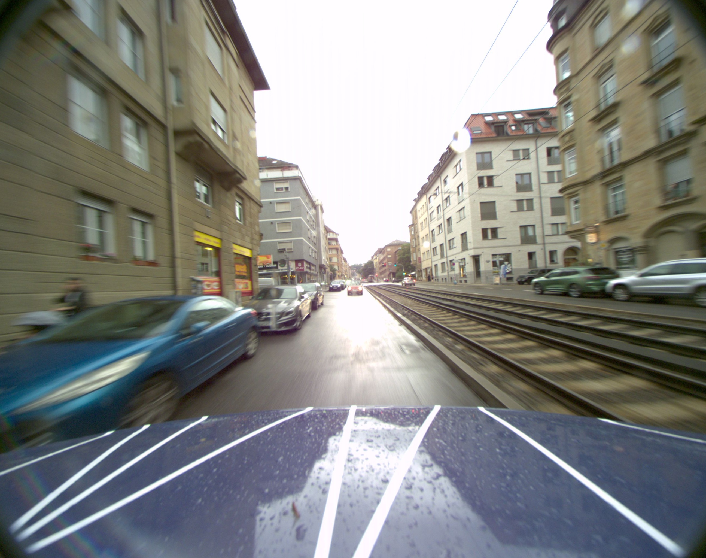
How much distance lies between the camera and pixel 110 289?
691 centimetres

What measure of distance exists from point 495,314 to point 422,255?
5174 centimetres

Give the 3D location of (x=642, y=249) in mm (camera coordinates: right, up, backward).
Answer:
(16263, 1796, -13982)

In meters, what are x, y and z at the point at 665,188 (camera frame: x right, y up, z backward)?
(16.08, 4.80, -12.80)

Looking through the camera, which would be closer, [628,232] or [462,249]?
[628,232]

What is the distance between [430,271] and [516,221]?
22.7 metres

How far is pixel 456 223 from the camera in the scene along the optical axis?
125 feet

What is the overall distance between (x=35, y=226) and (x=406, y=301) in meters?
16.3

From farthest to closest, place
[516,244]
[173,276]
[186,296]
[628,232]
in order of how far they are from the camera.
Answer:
[516,244], [628,232], [186,296], [173,276]

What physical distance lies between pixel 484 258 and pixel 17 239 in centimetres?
3714

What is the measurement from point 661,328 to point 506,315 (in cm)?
348

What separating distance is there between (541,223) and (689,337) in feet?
113

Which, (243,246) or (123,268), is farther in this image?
(243,246)

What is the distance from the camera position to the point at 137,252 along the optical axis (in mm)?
8166

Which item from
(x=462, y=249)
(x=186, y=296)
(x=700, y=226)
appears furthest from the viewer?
(x=462, y=249)

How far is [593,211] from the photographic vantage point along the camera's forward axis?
54.6ft

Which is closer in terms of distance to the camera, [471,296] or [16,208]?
[16,208]

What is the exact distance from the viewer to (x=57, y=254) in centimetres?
573

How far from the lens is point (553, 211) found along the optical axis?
109 ft

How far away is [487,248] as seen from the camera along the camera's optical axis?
33.1 metres

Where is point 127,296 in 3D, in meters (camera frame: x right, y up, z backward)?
(-6.77, -0.43, -7.39)

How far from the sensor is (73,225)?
19.9 ft

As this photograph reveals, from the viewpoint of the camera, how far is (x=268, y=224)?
111 ft
